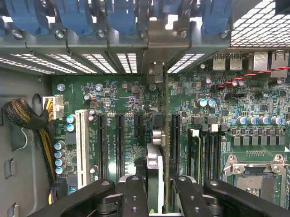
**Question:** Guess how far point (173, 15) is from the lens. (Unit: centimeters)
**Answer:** 8.5

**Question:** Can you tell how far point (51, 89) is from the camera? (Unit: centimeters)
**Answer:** 19.6

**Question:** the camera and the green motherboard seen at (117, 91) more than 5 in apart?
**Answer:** yep

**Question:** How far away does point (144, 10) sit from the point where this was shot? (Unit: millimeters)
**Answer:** 84

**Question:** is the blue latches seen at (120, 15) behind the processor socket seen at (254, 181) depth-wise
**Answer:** nope

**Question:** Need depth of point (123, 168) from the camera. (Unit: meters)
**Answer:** 0.202

